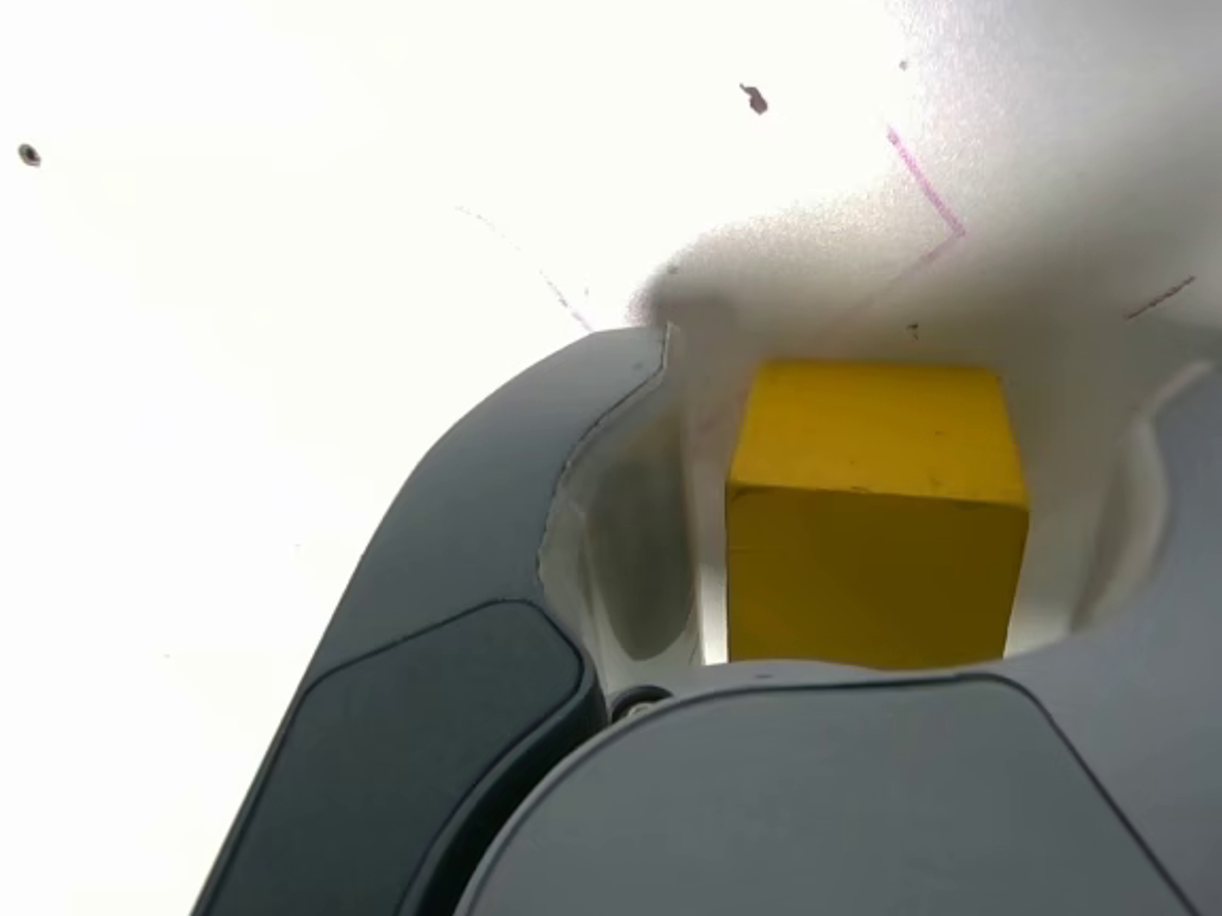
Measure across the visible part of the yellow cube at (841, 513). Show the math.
Physical span ≈ 3.9 cm
Endpoints: (727, 509), (1028, 522)
Span in the image = sqrt((1028 - 727)^2 + (522 - 509)^2) = 301 px
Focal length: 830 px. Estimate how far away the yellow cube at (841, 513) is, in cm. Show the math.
Distance = focal length * physical span / span in the image = 830 * 3.9 / 301 = 10.8 cm
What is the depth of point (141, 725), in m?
0.251
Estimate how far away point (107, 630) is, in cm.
23.0
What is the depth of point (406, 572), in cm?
7.9
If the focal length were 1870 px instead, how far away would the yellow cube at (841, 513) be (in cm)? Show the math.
Distance = focal length * physical span / span in the image = 1870 * 3.9 / 301 = 24.2 cm
